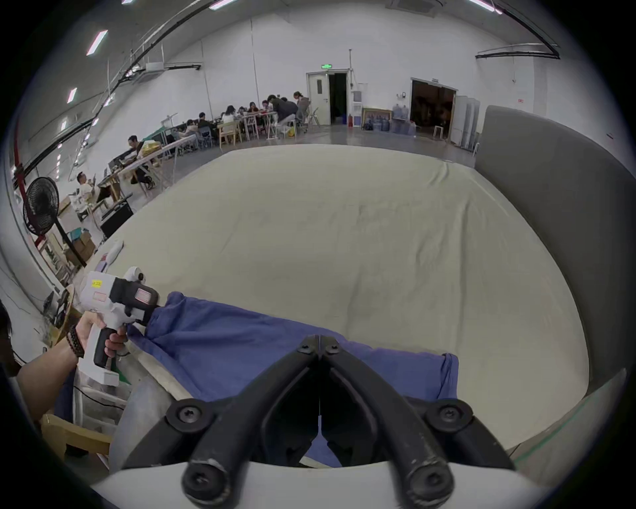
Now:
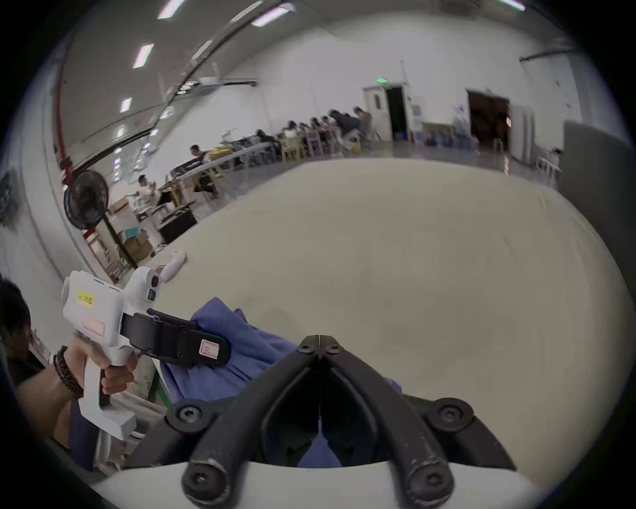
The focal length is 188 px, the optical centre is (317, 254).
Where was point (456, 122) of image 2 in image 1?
[396, 108]
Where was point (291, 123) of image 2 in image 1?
[230, 108]
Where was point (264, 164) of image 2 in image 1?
[201, 149]
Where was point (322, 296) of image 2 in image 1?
[201, 254]
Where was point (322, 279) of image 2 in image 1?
[203, 244]
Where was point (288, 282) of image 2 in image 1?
[184, 249]
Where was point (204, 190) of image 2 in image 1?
[141, 181]
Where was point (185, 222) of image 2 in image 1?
[122, 216]
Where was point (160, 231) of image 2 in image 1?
[101, 228]
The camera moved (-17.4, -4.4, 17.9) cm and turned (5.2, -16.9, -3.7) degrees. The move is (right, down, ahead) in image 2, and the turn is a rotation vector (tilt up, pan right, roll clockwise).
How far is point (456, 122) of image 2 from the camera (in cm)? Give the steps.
In image 1: (396, 108)
Lens distortion: too large to triangulate
Depth ~ 377.9 cm
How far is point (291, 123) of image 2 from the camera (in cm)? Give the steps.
In image 1: (230, 108)
Lens distortion: too large to triangulate
Depth ~ 446.7 cm
